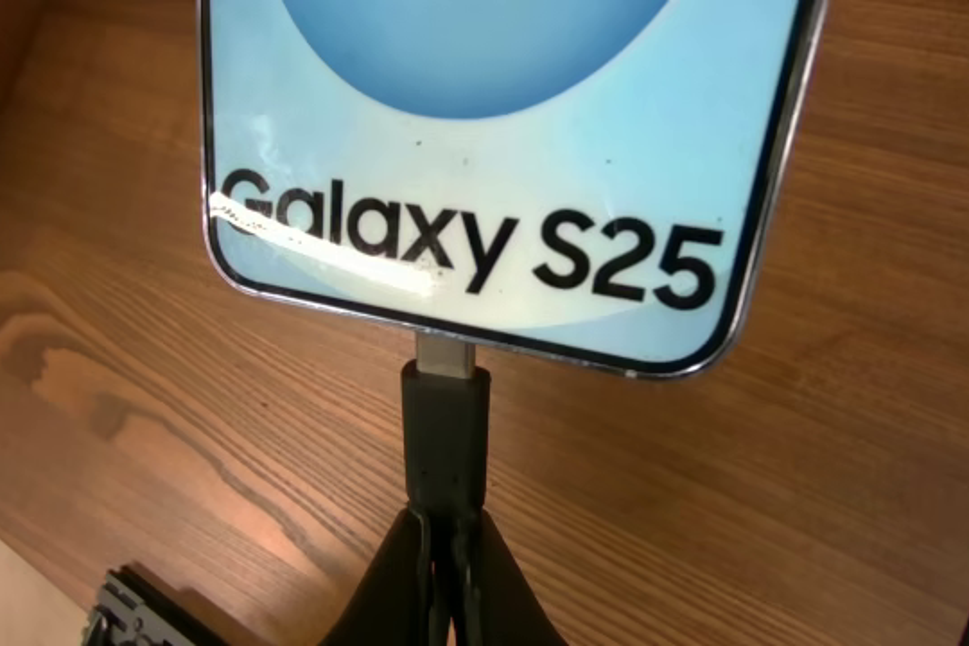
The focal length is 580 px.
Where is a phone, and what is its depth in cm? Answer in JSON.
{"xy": [496, 164], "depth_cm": 6.5}
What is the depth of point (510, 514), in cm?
40.0
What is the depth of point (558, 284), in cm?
6.6
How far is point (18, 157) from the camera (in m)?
0.62
